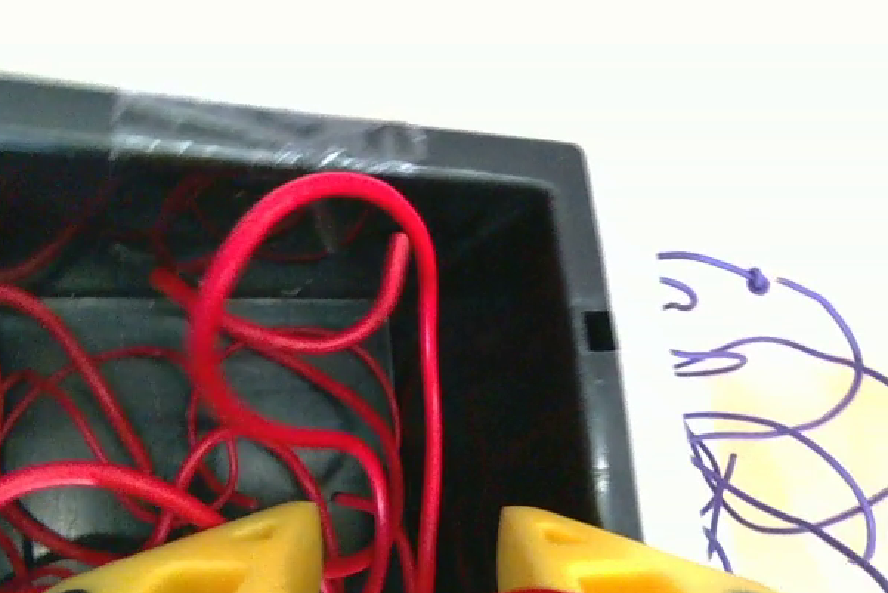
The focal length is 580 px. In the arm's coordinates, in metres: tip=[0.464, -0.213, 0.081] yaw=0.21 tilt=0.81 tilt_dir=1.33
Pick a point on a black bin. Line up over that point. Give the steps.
Black bin: pixel (593, 405)
Going straight down, the gripper lands at: (307, 511)
Gap right in the image ≈ 0.026 m
Gap up in the image ≈ 0.020 m
Image right, in the arm's axes = (cos(yaw), sin(yaw)) = (cos(0.21), sin(0.21)) = (0.978, 0.208)
Image up, in the arm's axes = (-sin(yaw), cos(yaw)) = (-0.208, 0.978)
Move = gap right × image right + gap up × image up = 0.026 × (0.978, 0.208) + 0.020 × (-0.208, 0.978) = (0.021, 0.025) m
Goal = tip + move = (0.464, -0.213) + (0.021, 0.025) = (0.485, -0.188) m
Distance to move = √(0.021² + 0.025²) = 0.033 m
Lined up before the move (within 0.02 m)? 0.033 ≥ 0.02, so no
